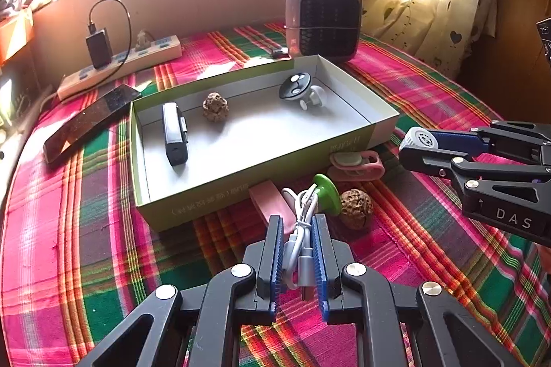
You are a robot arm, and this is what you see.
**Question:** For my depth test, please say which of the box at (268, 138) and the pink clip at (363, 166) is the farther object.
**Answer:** box

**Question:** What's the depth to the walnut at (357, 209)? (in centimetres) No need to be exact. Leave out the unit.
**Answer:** 16

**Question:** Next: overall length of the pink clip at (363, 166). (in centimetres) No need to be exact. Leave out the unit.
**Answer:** 5

